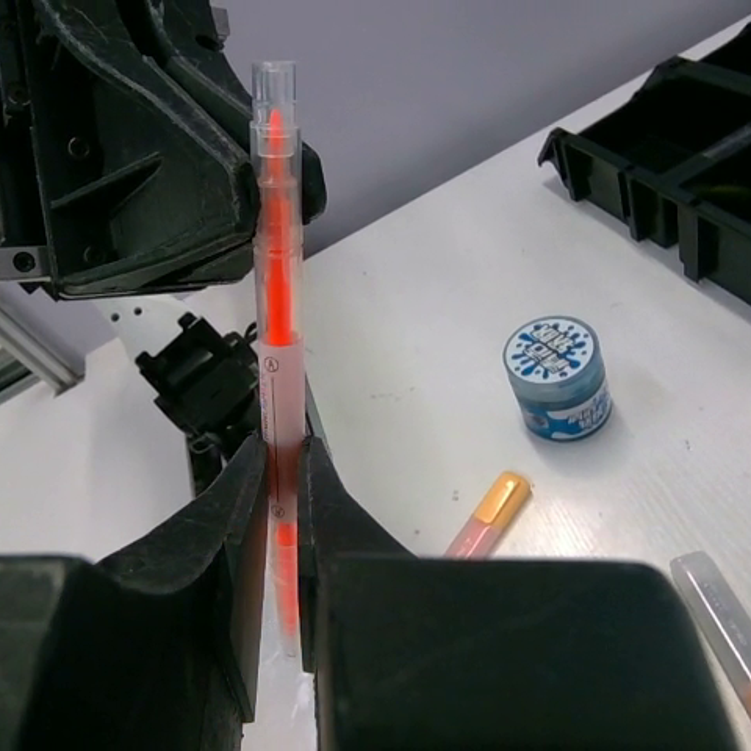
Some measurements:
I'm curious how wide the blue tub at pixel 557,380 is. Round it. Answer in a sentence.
That'd be about 6 centimetres.

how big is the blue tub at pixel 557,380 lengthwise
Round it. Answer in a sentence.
My estimate is 9 centimetres.

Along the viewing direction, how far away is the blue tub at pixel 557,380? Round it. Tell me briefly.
Close to 41 centimetres.

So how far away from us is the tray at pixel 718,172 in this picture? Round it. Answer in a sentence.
The depth is 46 centimetres.

